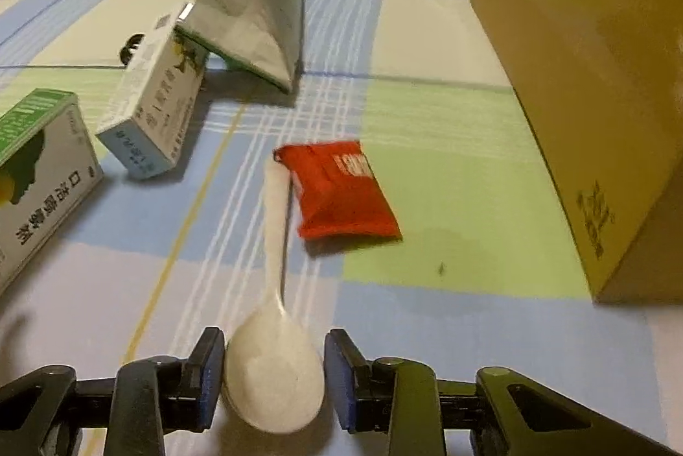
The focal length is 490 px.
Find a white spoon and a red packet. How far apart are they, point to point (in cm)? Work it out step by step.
White spoon: pixel (275, 359), depth ~ 13.9 cm
Red packet: pixel (340, 189), depth ~ 21.7 cm
Gap across the image ~ 6.2 cm
Depth gap = 21.7 - 13.9 = 7.8 cm
Total distance = sqrt(gap across the image**2 + depth gap**2) = sqrt(6.2**2 + 7.8**2) = 10.0 cm
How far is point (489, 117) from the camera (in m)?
0.281
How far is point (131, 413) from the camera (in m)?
0.075
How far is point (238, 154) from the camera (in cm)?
26.9
